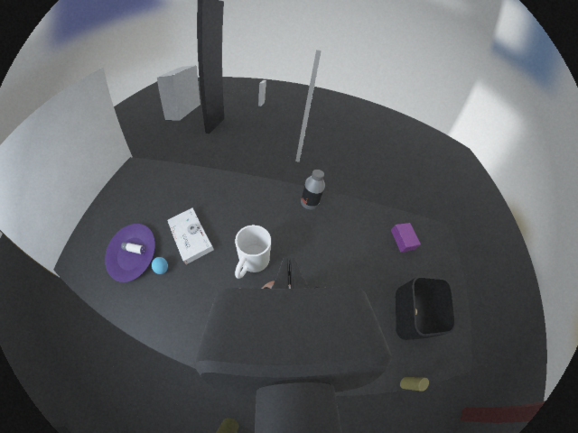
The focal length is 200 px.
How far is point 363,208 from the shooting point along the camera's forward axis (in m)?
0.581

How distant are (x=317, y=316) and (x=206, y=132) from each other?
7.752 feet

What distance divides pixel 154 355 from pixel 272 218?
1080mm

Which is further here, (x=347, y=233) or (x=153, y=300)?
(x=347, y=233)

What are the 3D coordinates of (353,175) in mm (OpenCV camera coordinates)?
(632, -402, 1829)

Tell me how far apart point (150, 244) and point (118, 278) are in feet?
0.414

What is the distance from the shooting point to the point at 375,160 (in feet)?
6.806

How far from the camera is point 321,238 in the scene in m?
0.499

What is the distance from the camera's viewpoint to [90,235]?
390 mm

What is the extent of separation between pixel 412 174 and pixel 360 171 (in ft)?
2.592

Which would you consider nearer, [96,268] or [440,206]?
[96,268]

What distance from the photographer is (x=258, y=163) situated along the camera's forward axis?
1.756 m

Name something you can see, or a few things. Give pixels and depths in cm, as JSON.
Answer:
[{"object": "gear", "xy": [192, 226], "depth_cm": 44.0}, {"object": "bin", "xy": [427, 308], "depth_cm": 39.5}, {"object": "cylinder", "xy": [414, 383], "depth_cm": 24.0}, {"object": "mug", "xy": [252, 245], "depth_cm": 45.9}, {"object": "bottle", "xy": [313, 189], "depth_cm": 49.0}, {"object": "ball", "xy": [159, 265], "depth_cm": 35.9}]

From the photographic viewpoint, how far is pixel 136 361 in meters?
0.672

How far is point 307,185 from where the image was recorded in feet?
1.624

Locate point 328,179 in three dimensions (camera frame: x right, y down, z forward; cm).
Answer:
(35.7, -34.0, 174.2)

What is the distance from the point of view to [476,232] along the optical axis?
64.27 inches

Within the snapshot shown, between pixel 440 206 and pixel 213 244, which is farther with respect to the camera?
pixel 440 206
